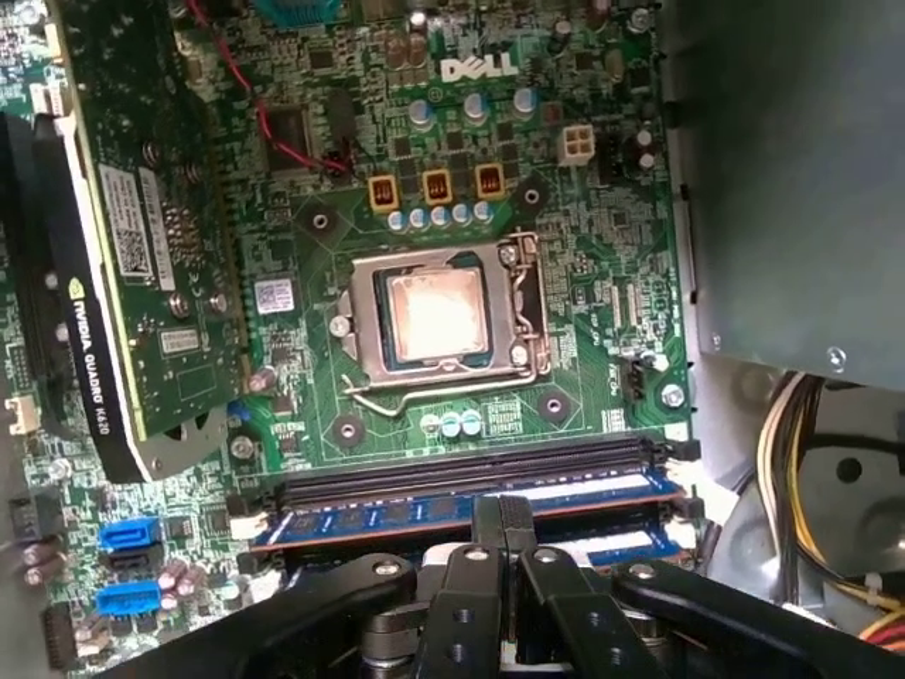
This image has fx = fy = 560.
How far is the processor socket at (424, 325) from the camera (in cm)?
19.8
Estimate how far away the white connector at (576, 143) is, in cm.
17.8
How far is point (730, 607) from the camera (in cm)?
9.5
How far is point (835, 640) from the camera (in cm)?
8.4
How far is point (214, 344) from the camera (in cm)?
17.0
